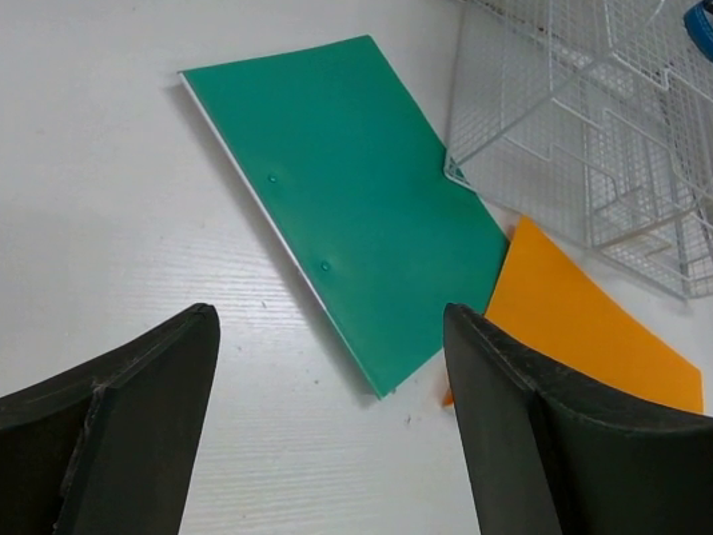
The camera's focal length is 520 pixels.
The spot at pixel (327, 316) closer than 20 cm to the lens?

No.

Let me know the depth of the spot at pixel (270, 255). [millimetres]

429 mm.

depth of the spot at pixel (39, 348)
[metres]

0.330 m.

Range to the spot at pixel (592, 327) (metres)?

0.578 m.

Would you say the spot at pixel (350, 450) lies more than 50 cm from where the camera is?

No.

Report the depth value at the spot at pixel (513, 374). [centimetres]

9.1 cm.

